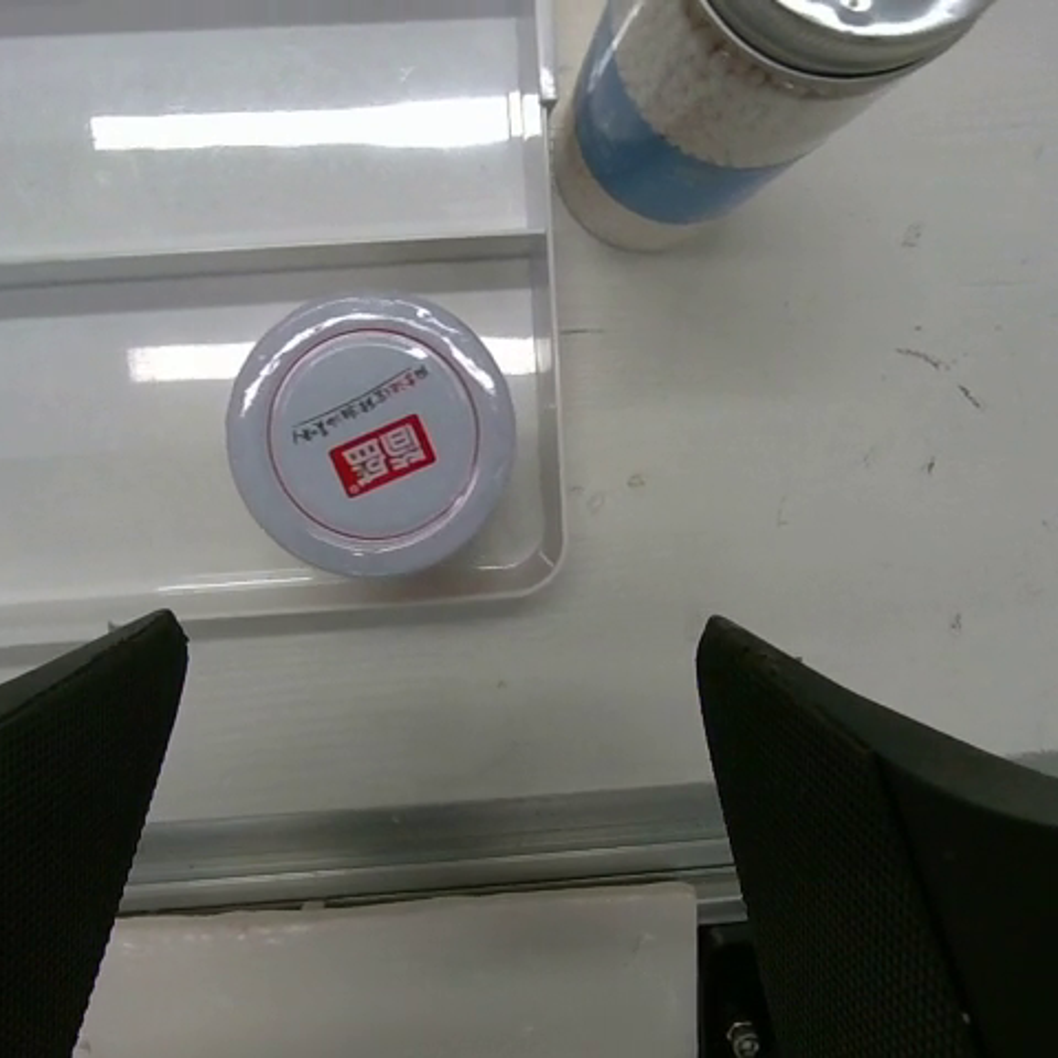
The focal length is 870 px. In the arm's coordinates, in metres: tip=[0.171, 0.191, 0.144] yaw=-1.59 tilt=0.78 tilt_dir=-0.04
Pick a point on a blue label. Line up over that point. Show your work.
Blue label: at (642, 150)
Spot straight below the gripper: (449, 547)
Gap right in the picture ~ 0.044 m
Gap up in the picture ~ 0.102 m
Picture right, in the arm's axes = (cos(yaw), sin(yaw)) = (cos(-1.59), sin(-1.59)) = (-0.019, -1.000)
Picture up, in the arm's axes = (-sin(yaw), cos(yaw)) = (1.000, -0.019)
Move = gap right * picture right + gap up * picture up = 0.044 * (-0.019, -1.000) + 0.102 * (1.000, -0.019) = (0.101, -0.046) m
Goal = tip + move = (0.171, 0.191) + (0.101, -0.046) = (0.272, 0.145) m
Distance to move = sqrt(0.101**2 + (-0.046)**2) = 0.111 m
Already lined up (within 0.02 m)? 0.111 >= 0.02, so no
